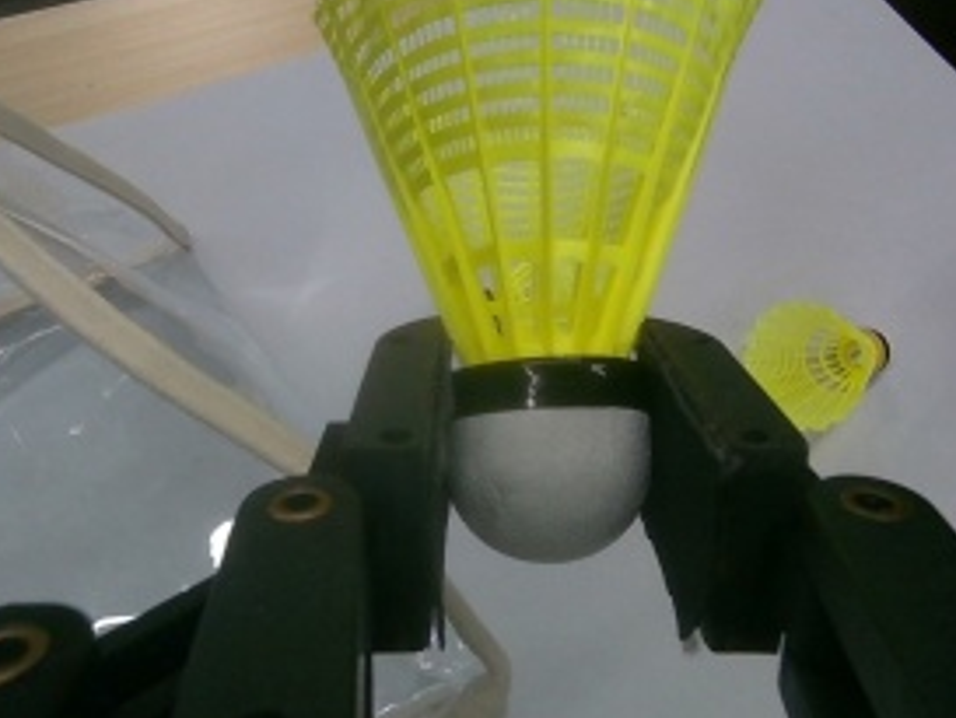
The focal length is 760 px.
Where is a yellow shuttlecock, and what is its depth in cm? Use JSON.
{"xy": [817, 359], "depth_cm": 38.6}
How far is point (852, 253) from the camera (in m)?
0.458
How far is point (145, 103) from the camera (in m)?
0.394
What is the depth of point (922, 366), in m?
0.431
